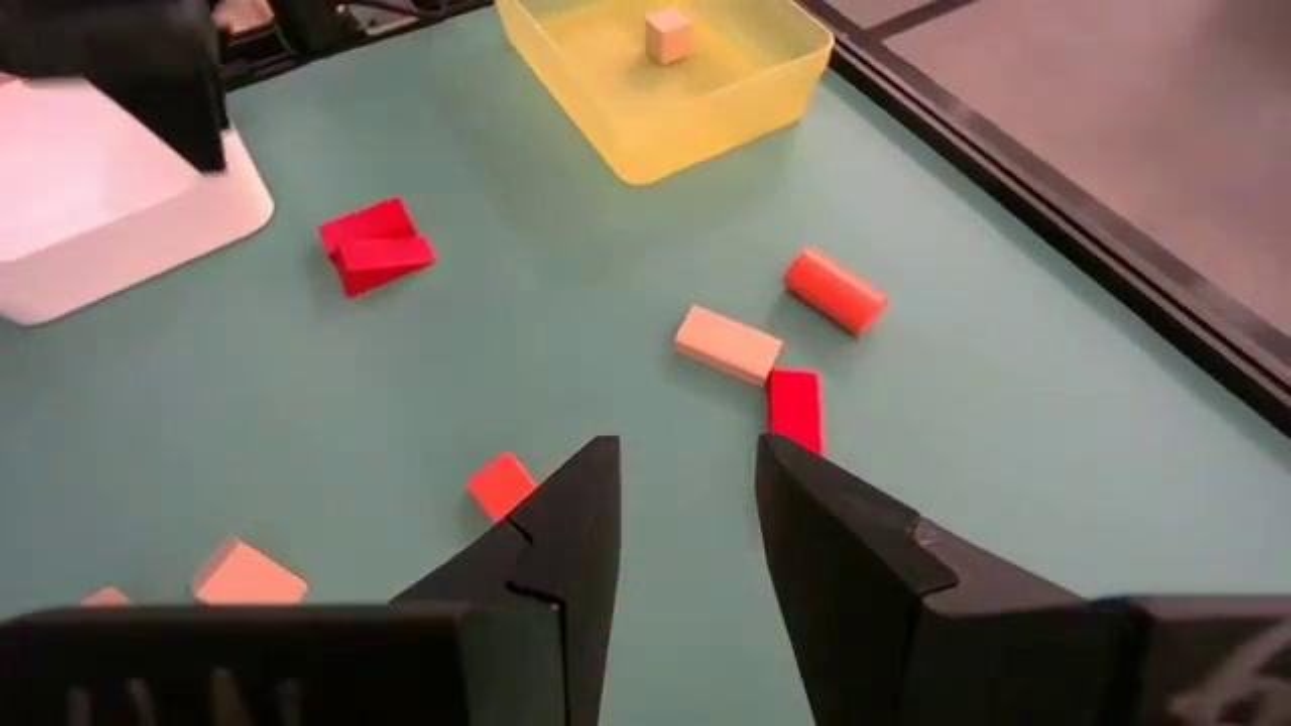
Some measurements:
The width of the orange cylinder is 3.1 cm.
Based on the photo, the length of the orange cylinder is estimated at 6.5 cm.
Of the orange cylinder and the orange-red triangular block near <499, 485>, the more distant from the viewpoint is the orange cylinder.
